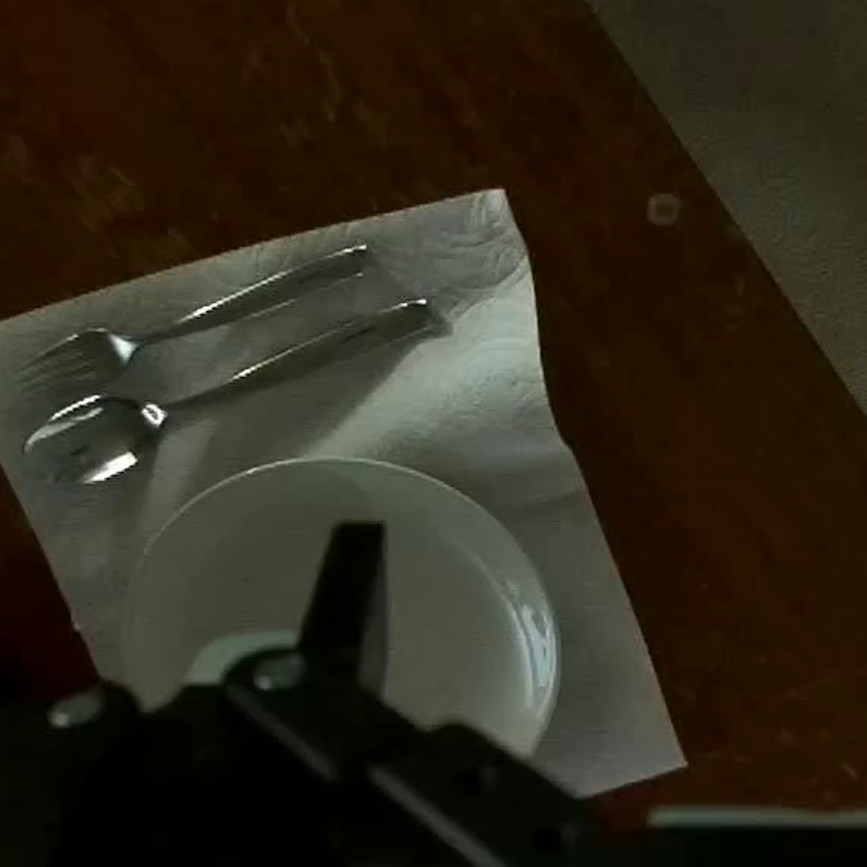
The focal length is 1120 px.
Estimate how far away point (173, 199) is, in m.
0.514
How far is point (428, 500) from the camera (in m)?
0.545
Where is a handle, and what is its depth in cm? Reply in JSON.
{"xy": [330, 268], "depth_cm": 52.2}
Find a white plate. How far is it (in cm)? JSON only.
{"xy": [227, 567], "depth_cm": 56.9}
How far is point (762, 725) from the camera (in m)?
0.602
